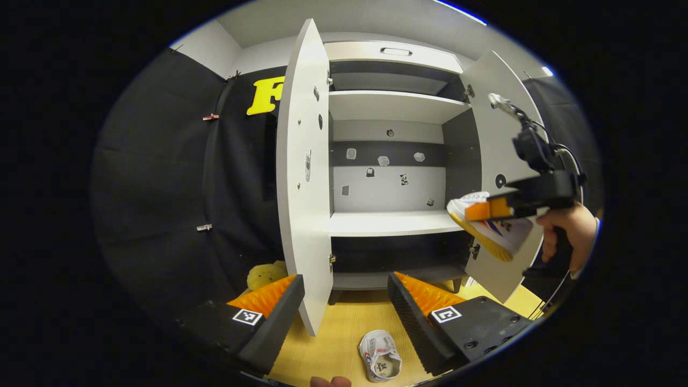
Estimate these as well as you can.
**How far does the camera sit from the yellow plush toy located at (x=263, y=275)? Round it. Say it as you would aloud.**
Fifty-six centimetres.

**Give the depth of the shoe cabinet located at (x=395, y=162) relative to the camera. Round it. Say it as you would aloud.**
Sixty-seven centimetres.

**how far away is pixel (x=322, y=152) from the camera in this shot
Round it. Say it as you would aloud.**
Thirty-six centimetres.

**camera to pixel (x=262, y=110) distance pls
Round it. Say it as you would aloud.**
Eighty centimetres.

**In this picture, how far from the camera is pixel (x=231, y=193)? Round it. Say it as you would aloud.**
Eighty-two centimetres.

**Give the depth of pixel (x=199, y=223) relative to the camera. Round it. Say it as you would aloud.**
Sixty-seven centimetres.

